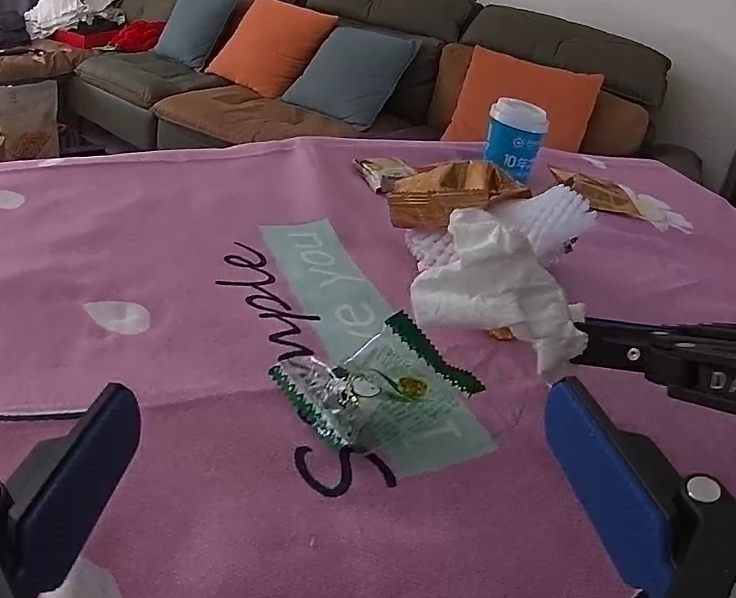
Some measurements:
So how far away from us is pixel (480, 495) in this picture?
Answer: 0.192 m.
closer to camera: the pink tablecloth @ (139, 272) or the green wrapper @ (377, 391)?
Answer: The green wrapper.
Going by depth from the camera, is pixel (159, 255) the nearer one relative to pixel (506, 592)? Answer yes or no.
Answer: No.
Under 0.5 m from the camera, pixel (45, 263)? Answer yes or no.
Answer: Yes.
Camera-to-pixel (345, 117) range?
Answer: 1.581 m.
Say how far the green wrapper @ (377, 391) is from pixel (410, 423).
Answer: 0.021 m.
What's the 3D distance pixel (345, 117) to the pink tablecloth @ (139, 272)?
Answer: 1.441 m.
